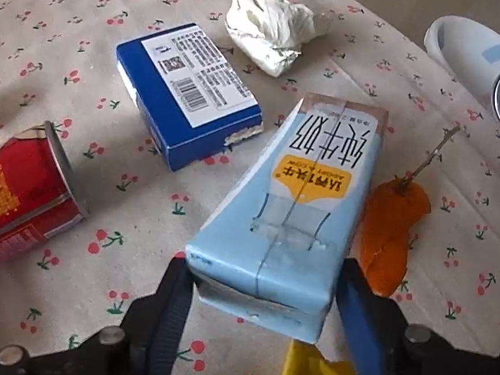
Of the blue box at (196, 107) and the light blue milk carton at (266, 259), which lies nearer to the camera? The light blue milk carton
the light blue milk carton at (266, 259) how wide About 0.044m
